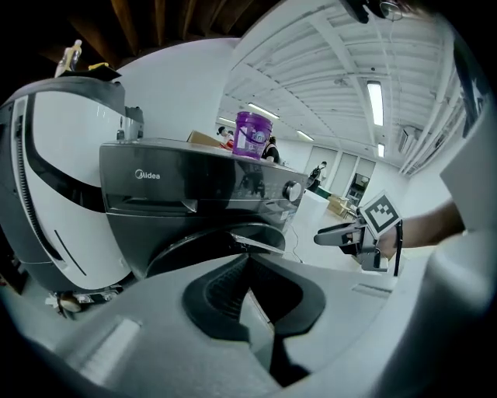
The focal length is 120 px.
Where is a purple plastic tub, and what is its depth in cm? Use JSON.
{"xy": [254, 134], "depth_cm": 43.3}
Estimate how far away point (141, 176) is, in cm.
16.3
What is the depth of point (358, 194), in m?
4.180
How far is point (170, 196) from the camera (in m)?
0.200
